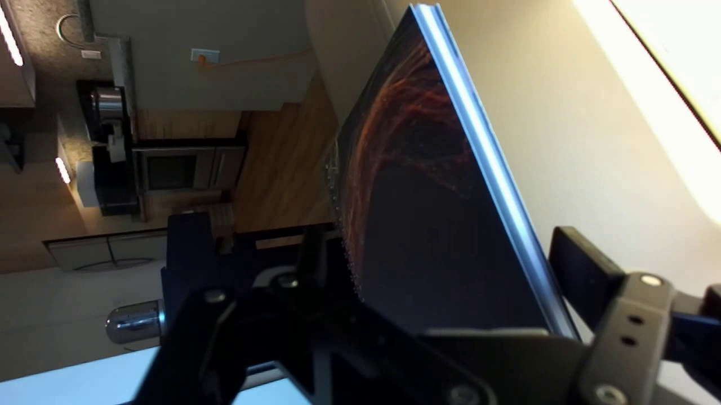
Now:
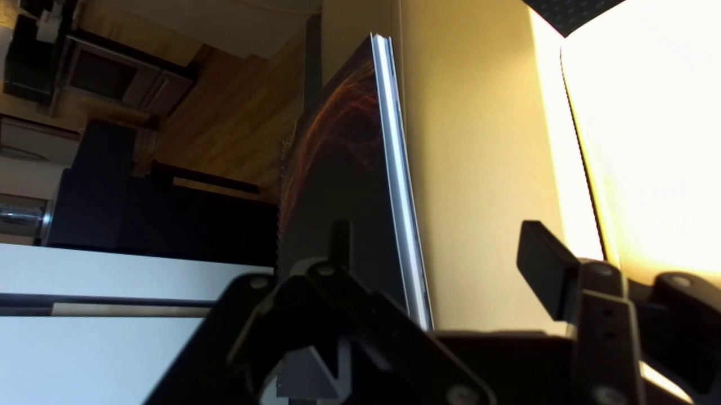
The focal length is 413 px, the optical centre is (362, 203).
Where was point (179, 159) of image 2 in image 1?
[257, 221]
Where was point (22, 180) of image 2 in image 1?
[140, 284]
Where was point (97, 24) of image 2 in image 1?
[151, 130]
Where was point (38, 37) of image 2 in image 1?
[112, 160]
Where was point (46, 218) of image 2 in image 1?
[161, 316]
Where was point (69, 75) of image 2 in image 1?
[145, 182]
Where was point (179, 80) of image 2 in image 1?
[233, 151]
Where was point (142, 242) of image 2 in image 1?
hidden
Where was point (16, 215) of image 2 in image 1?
[137, 322]
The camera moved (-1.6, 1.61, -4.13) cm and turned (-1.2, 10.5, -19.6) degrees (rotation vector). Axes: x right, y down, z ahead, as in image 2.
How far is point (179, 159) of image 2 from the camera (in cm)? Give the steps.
Match in image 1: (257, 221)
Lens distortion: small
Corrected for the turn = (257, 221) rotated by (1.2, -10.5, 19.6) degrees = (175, 161)
Shift in x = 175 - 179 = -4 px, too small to triangulate
Depth ≈ 317.0 cm
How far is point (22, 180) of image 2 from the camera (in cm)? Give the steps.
Match in image 1: (140, 284)
Lens distortion: small
Corrected for the turn = (140, 284) rotated by (1.2, -10.5, 19.6) degrees = (17, 182)
Shift in x = 17 - 22 = -5 px, too small to triangulate
Depth ≈ 386.4 cm
